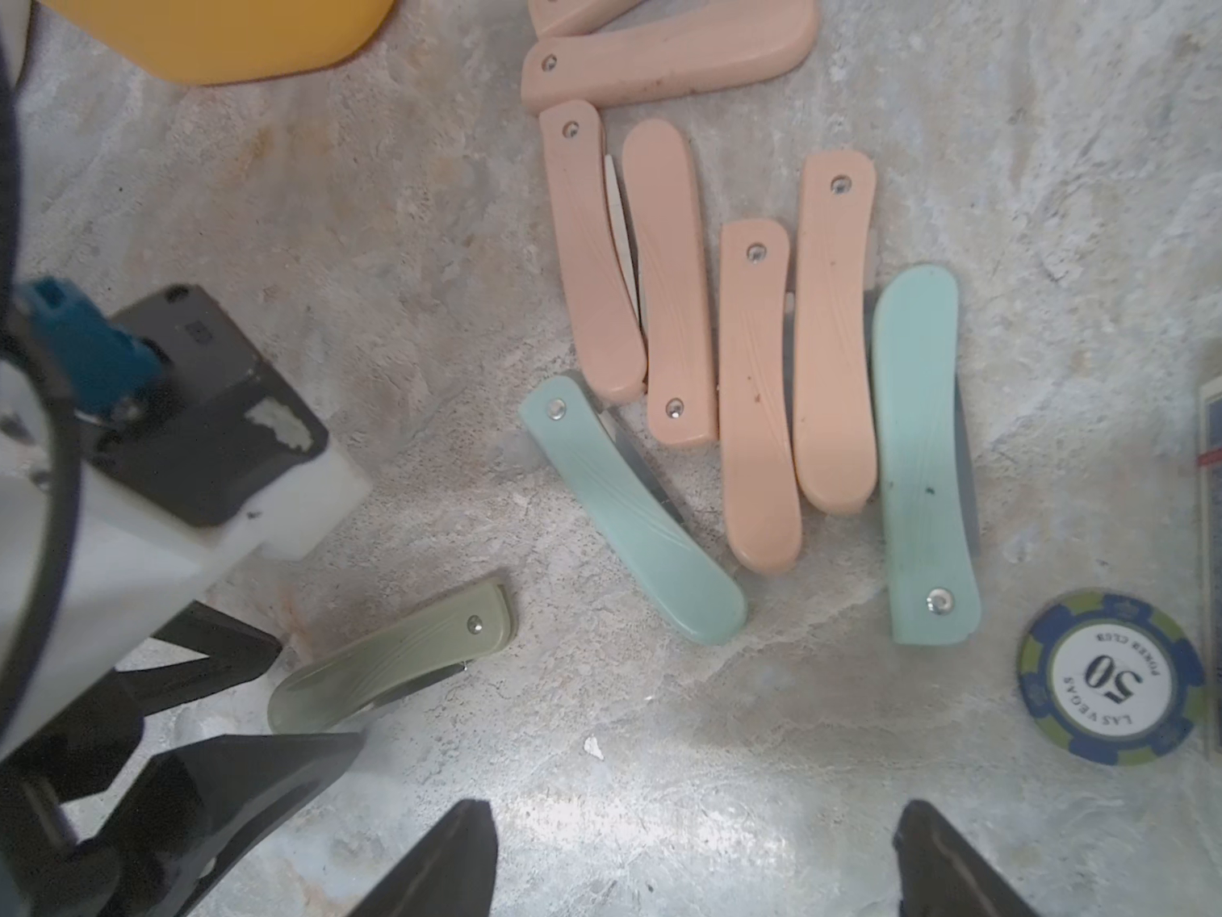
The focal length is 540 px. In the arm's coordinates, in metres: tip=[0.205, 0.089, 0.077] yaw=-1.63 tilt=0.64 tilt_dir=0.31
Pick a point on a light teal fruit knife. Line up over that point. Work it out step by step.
Light teal fruit knife: pixel (699, 600)
Where the gripper would land: (753, 725)
Offset right in the image ≈ -0.014 m
Offset up in the image ≈ 0.034 m
Image right, in the arm's axes = (cos(yaw), sin(yaw)) = (cos(-1.63), sin(-1.63)) = (-0.059, -0.998)
Image up, in the arm's axes = (-sin(yaw), cos(yaw)) = (0.998, -0.059)
Move = offset right × image right + offset up × image up = -0.014 × (-0.059, -0.998) + 0.034 × (0.998, -0.059) = (0.035, 0.012) m
Goal = tip + move = (0.205, 0.089) + (0.035, 0.012) = (0.240, 0.101) m
Distance to move = √(0.035² + 0.012²) = 0.037 m
Lined up before moving (within 0.02 m)? 0.037 ≥ 0.02, so no
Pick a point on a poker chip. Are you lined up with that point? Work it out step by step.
Poker chip: pixel (1113, 684)
Where the gripper would land: (753, 725)
Offset right in the image ≈ 0.091 m
Offset up in the image ≈ 0.016 m
Image right, in the arm's axes = (cos(yaw), sin(yaw)) = (cos(-1.63), sin(-1.63)) = (-0.059, -0.998)
Image up, in the arm's axes = (-sin(yaw), cos(yaw)) = (0.998, -0.059)
Move = offset right × image right + offset up × image up = 0.091 × (-0.059, -0.998) + 0.016 × (0.998, -0.059) = (0.011, -0.092) m
Goal = tip + move = (0.205, 0.089) + (0.011, -0.092) = (0.216, -0.003) m
Distance to move = √(0.011² + (-0.092)²) = 0.093 m
Lined up (within 0.02 m)? 0.093 ≥ 0.02, so no
